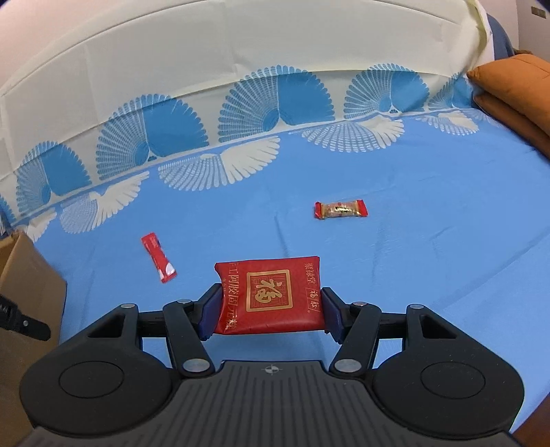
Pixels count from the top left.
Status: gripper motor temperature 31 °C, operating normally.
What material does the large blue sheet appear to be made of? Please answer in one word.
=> Fabric
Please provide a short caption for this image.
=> A black robotic gripper reaches over a patterned blue sheet with small wrapped items on it.
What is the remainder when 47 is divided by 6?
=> The remainder is 5.
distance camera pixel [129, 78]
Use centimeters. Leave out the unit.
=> 40.9
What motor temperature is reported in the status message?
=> 31 °C
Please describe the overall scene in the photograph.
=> A black two-fingered gripper is positioned above a blue sheet with a border of fan-shaped patterns, with a red packet bearing a gold emblem at its fingertips. Two smaller wrapped items lie on the sheet further away. A cardboard box is partly visible on the left, and brown cushions are at the upper right.
